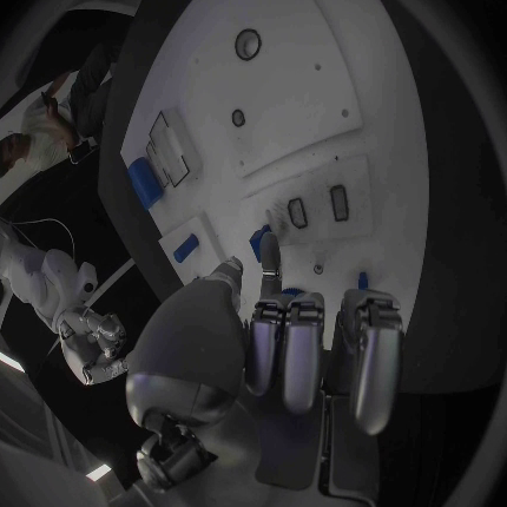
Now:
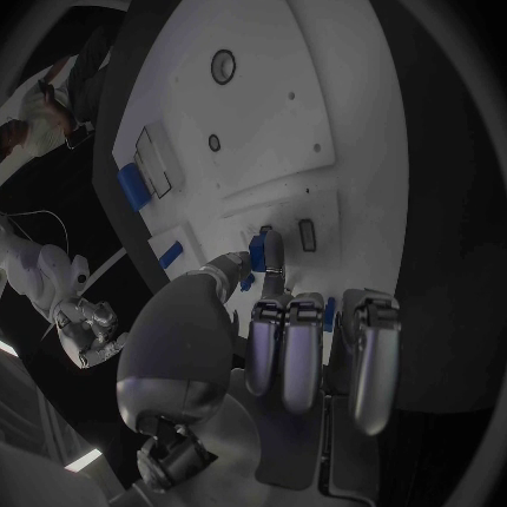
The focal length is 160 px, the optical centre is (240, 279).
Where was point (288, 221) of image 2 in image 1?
[319, 189]
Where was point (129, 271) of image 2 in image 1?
[137, 282]
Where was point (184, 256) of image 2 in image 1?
[200, 249]
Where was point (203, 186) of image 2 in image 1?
[223, 169]
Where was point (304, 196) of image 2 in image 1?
[334, 163]
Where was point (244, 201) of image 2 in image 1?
[269, 177]
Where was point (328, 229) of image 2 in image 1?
[360, 194]
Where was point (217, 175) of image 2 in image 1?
[241, 151]
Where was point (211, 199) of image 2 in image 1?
[232, 181]
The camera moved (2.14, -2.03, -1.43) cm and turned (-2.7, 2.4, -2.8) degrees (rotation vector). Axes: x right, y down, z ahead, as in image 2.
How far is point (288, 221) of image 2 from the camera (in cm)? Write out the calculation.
Match in image 1: (319, 189)
Lens distortion: too large to triangulate
Depth ~ 12.4 cm
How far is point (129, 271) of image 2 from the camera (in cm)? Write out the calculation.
Match in image 1: (137, 282)
Lens distortion: too large to triangulate
Depth ~ 135.0 cm
